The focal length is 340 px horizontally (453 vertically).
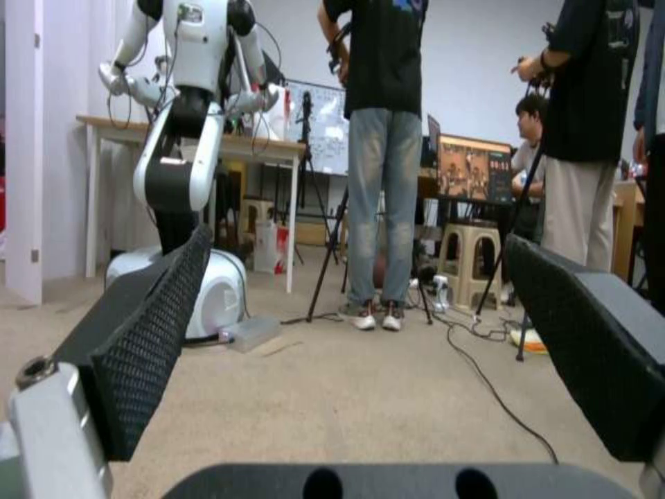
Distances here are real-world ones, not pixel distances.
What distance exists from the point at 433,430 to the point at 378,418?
145mm

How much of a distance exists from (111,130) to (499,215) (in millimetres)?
2240

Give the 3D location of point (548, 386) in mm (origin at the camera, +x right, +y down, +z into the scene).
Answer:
(761, 362, 1190)

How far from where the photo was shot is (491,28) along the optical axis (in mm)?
4113

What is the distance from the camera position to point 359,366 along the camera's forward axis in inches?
47.16

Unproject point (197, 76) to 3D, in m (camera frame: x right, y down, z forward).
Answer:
(-0.576, -0.548, 1.406)

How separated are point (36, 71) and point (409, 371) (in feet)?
5.735

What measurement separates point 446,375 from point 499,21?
4144 mm

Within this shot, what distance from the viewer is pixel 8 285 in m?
1.542

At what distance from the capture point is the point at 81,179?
71.25 inches

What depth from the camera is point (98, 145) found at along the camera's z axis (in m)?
1.799

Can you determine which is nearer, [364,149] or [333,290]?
[364,149]

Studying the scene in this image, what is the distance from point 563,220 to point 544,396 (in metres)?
0.560

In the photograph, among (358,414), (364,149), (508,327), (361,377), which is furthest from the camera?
(508,327)

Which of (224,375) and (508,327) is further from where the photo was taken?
(508,327)

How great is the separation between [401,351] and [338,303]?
566 mm

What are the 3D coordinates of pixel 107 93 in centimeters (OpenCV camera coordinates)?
(-140.0, -73.0, 206.1)

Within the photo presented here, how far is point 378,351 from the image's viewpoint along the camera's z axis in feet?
4.397

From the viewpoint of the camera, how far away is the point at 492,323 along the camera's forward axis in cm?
180.2

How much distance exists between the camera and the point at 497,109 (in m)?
4.193

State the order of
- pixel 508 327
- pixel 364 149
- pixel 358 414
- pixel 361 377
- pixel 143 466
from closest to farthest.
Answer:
pixel 143 466 → pixel 358 414 → pixel 361 377 → pixel 364 149 → pixel 508 327

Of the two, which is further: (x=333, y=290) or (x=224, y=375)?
(x=333, y=290)

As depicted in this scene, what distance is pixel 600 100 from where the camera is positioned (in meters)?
1.264
